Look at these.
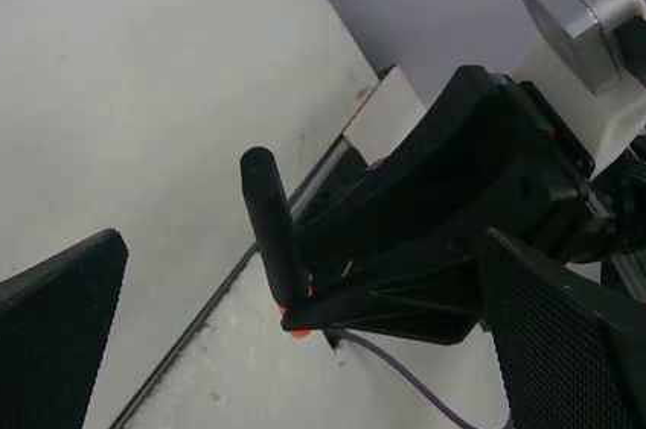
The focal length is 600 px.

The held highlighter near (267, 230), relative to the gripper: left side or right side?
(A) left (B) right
(A) left
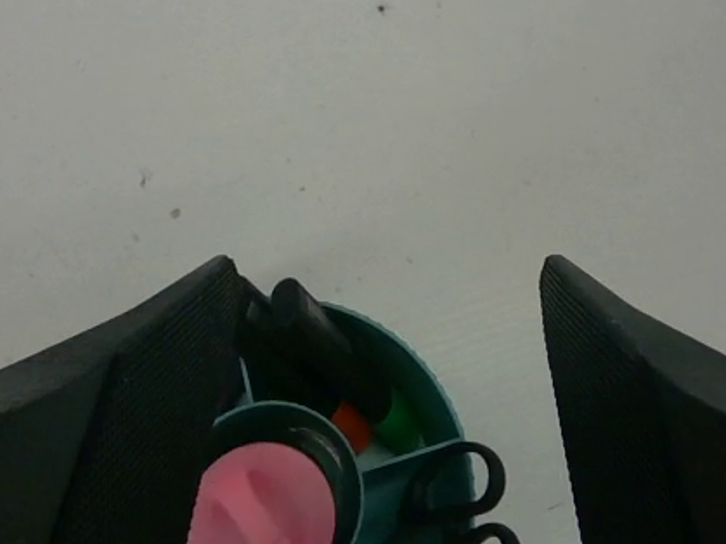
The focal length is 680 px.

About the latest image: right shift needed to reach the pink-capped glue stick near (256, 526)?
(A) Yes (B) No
(B) No
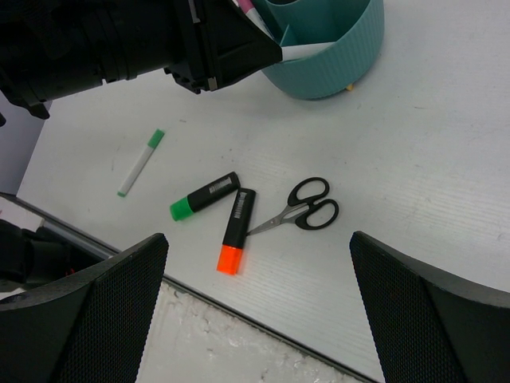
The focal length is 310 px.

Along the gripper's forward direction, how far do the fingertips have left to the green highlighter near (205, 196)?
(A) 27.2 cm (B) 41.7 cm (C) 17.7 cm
(C) 17.7 cm
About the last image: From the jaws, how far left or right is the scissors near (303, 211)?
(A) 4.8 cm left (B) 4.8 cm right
(B) 4.8 cm right
